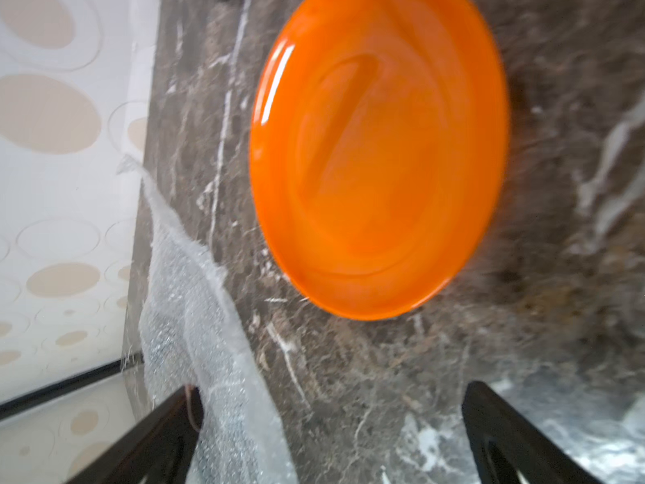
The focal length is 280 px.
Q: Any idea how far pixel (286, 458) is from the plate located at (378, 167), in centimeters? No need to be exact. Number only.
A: 25
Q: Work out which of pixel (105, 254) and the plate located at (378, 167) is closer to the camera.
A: plate located at (378, 167)
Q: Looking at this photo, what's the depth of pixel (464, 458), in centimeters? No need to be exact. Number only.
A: 13
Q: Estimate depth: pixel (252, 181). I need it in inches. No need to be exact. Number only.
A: 8
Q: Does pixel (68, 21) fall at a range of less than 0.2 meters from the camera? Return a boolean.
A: False
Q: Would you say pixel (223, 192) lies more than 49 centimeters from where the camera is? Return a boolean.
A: False
